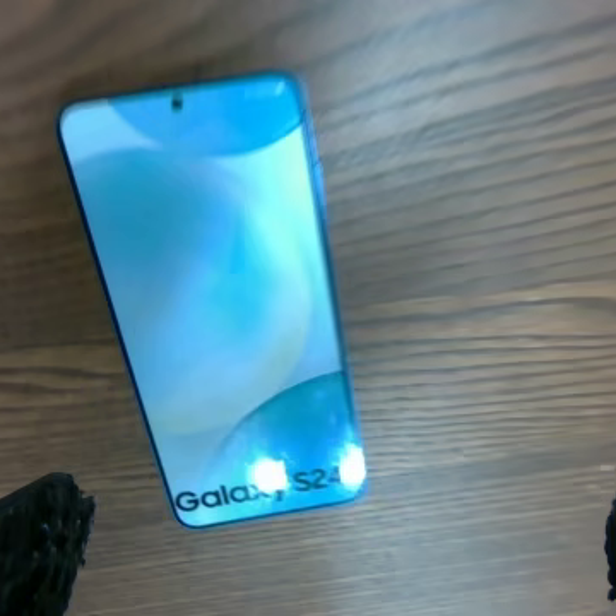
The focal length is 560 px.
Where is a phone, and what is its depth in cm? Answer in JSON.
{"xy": [189, 154], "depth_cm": 16.8}
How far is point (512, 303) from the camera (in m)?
0.206
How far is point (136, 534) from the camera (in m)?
0.222
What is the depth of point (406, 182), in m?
0.188
